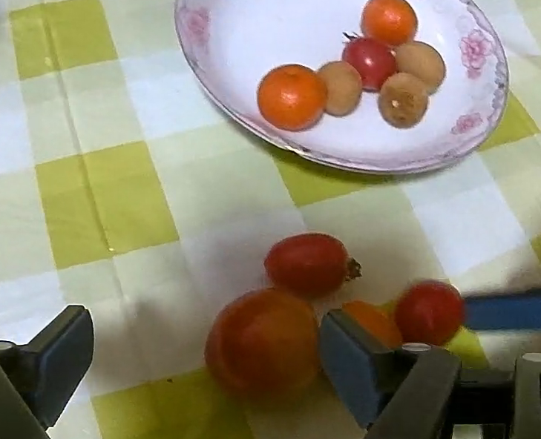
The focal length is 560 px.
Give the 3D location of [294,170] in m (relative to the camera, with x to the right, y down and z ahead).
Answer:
(0.012, -0.023, 0.268)

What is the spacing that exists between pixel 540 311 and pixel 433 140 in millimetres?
110

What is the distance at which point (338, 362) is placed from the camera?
0.13m

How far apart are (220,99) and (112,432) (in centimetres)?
14.7

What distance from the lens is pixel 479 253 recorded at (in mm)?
262

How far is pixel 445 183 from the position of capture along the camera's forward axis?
27.9 cm

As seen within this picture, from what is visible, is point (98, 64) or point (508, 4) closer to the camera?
point (98, 64)

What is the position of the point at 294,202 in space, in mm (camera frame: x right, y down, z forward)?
(11, -8, 260)

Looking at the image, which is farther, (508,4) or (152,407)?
(508,4)

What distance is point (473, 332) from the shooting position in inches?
9.51

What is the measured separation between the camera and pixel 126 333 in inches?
8.43

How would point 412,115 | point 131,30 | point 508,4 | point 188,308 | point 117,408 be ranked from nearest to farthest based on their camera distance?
1. point 117,408
2. point 188,308
3. point 412,115
4. point 131,30
5. point 508,4

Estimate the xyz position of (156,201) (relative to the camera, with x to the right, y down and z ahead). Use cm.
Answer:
(-5.1, -0.8, 24.7)

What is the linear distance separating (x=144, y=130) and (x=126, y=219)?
0.05 m

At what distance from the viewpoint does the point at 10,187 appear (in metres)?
0.23

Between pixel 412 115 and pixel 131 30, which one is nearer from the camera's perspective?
pixel 412 115

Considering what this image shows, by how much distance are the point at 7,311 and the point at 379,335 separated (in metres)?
0.15

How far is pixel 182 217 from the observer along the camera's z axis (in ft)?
0.80

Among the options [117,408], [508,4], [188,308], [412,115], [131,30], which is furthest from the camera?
[508,4]

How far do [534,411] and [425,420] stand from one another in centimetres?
1.8

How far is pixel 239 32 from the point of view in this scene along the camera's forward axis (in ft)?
0.96

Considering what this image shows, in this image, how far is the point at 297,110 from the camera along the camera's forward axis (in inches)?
9.96

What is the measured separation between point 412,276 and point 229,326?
101 millimetres
